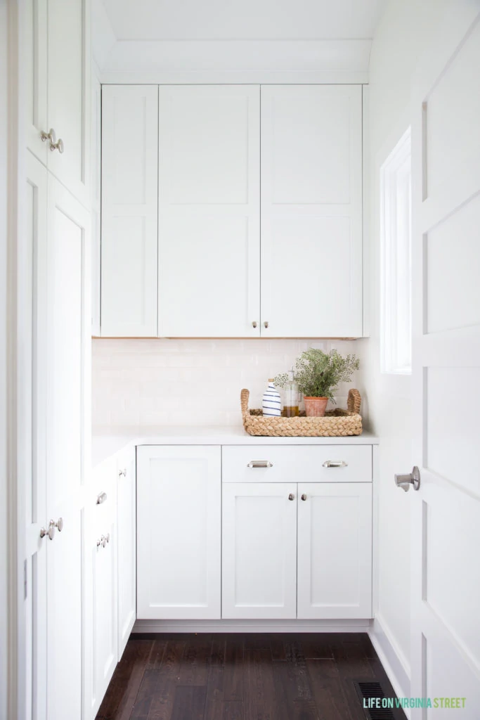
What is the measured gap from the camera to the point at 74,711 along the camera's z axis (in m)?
1.27

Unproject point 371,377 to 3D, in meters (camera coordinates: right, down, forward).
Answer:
(0.63, 0.08, 2.25)

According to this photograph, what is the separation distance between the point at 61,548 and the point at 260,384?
5.11ft

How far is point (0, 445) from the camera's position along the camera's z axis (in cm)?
87

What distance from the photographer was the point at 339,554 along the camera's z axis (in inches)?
83.5

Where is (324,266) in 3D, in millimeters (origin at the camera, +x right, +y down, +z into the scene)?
(409, -455, 2287)

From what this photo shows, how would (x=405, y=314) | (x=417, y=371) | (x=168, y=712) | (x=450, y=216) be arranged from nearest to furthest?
(x=450, y=216), (x=417, y=371), (x=168, y=712), (x=405, y=314)

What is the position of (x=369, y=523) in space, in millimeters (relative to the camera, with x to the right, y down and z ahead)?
(582, 735, 2121)

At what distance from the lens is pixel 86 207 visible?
140 cm

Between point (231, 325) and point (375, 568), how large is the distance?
1288 mm

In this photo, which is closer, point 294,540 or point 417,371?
point 417,371

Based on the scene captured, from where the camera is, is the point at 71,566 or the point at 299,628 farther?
the point at 299,628

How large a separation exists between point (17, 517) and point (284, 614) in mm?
1616

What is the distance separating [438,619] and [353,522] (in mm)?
1070

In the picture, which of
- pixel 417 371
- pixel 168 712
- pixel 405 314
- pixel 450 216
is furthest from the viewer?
pixel 405 314

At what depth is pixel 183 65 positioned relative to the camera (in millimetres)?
2252

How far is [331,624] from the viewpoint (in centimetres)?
219

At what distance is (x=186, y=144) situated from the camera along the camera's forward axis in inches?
89.4

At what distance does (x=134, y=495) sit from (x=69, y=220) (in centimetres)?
130

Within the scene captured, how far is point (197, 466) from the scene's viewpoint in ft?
6.98

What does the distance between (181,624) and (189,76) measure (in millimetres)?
2591

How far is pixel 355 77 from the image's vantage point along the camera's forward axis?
89.2 inches
